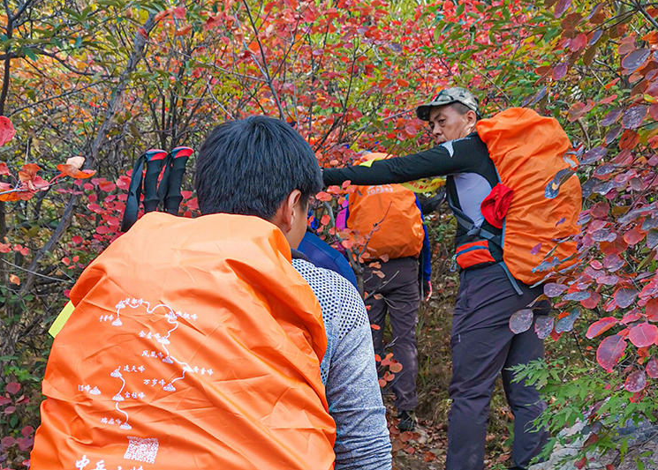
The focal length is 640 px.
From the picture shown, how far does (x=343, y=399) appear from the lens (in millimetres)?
1309

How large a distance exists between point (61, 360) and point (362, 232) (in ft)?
11.5

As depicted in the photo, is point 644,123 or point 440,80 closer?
point 644,123

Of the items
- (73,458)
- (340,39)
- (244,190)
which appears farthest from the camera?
(340,39)

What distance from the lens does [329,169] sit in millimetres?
2939

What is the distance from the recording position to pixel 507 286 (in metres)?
3.19

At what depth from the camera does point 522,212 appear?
3049 mm

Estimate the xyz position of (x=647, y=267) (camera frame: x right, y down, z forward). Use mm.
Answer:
(1262, 130, 2520)

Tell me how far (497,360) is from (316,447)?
237 centimetres

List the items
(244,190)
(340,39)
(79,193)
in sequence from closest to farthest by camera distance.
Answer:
(244,190) → (79,193) → (340,39)

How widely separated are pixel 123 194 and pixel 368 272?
82.8 inches

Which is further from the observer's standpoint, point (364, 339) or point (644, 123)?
point (644, 123)

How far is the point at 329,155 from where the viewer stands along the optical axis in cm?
332

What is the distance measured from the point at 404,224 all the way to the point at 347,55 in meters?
1.28

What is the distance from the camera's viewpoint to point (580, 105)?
231cm

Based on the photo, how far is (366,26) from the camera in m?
3.37

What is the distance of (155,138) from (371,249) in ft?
5.26

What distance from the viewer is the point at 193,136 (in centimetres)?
367

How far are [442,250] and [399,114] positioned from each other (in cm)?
254

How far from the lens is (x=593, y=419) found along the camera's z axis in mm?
2025

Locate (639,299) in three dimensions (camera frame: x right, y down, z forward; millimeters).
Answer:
(826, 172, 1694)

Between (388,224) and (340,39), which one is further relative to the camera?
(388,224)

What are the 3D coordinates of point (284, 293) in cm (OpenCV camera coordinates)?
(-7, 10, 107)
